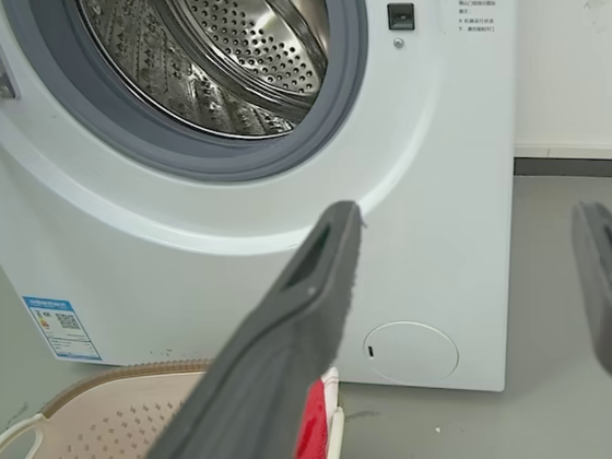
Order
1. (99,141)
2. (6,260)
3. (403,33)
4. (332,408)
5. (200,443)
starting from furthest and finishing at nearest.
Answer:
1. (6,260)
2. (99,141)
3. (332,408)
4. (403,33)
5. (200,443)

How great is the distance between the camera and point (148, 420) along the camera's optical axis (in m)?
0.675

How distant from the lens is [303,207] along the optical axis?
59.7 centimetres

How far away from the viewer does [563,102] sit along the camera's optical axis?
98.6cm

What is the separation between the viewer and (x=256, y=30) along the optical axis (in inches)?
33.99

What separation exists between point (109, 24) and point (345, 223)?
0.638 m

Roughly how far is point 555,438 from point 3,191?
0.696 meters

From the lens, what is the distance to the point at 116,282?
730mm

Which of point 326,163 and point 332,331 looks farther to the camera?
point 326,163

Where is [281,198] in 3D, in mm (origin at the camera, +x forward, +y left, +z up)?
(601, 25, 34)

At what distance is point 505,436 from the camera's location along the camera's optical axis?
64.4 centimetres

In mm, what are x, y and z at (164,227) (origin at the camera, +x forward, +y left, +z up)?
(670, 153, 4)

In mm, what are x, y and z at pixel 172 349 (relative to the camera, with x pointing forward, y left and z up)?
(775, 165, -152)

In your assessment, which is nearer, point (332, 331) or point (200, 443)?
point (200, 443)

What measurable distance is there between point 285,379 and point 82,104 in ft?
1.967

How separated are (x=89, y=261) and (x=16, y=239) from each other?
0.295 feet

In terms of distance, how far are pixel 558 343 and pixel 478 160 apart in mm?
403

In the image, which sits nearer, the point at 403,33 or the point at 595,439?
the point at 403,33

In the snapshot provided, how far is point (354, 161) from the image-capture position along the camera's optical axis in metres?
0.545

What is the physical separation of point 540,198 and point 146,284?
2.413 feet

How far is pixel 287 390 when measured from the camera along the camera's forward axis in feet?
0.270

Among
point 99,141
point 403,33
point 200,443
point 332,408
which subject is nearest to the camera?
point 200,443

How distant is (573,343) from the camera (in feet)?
2.388
